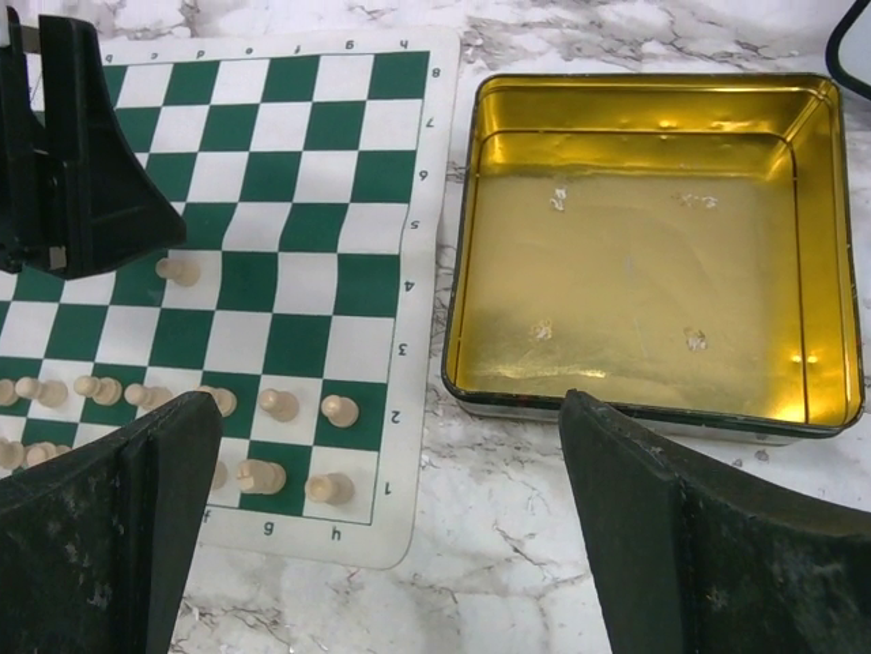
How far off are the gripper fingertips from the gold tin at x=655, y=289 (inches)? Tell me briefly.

8.4 inches in a straight line.

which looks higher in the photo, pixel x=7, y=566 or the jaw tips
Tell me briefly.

In the photo, the jaw tips appear higher than pixel x=7, y=566.

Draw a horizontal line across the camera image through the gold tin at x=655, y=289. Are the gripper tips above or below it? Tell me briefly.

The gripper tips appear below the gold tin at x=655, y=289 in the camera image.

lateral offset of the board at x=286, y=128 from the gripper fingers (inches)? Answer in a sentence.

It's 2.9 inches to the left.

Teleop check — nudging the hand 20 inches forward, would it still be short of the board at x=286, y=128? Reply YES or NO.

NO

